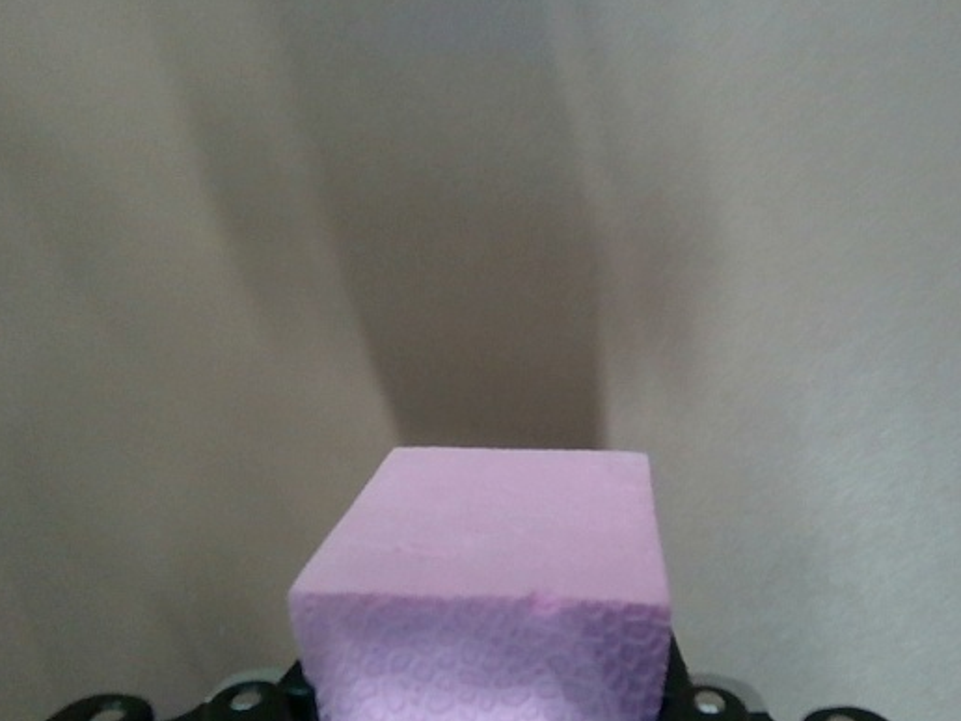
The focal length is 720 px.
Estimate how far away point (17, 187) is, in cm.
23.3
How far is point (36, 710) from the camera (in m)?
0.30
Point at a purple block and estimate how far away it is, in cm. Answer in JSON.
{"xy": [479, 613], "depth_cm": 11.1}
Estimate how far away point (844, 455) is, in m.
0.21
